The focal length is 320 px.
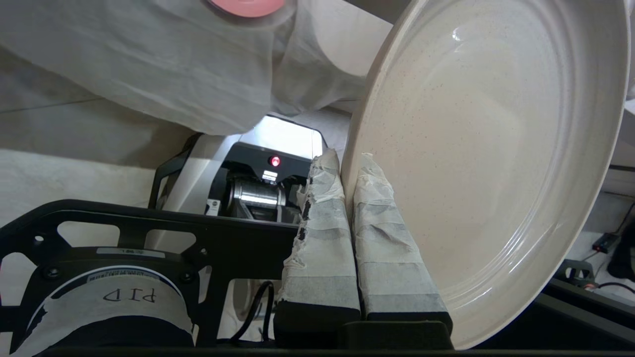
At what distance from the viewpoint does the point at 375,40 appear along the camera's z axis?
27.89 inches

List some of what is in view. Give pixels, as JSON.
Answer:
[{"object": "white cloth", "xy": [148, 69]}, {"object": "plate", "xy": [476, 163]}]
